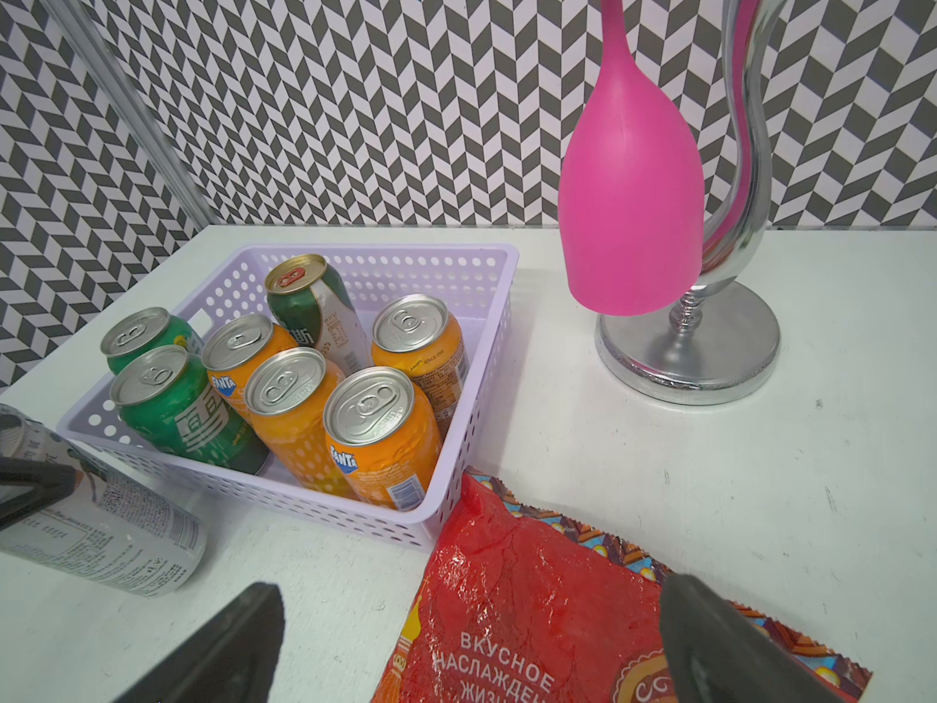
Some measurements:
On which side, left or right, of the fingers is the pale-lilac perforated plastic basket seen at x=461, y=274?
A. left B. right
B. right
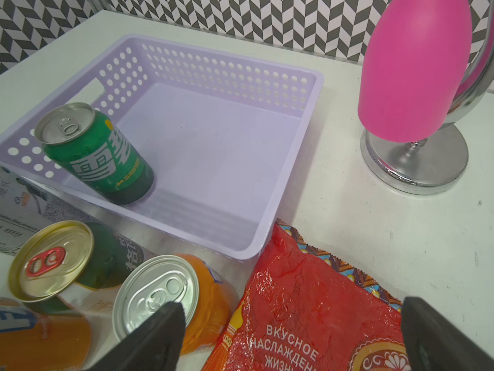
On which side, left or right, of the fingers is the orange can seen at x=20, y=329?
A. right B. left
B. left
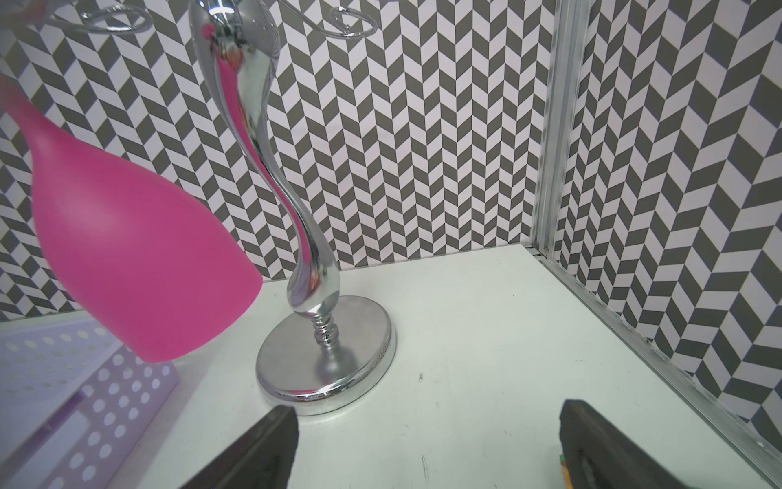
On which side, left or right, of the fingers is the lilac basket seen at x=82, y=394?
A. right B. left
B. left
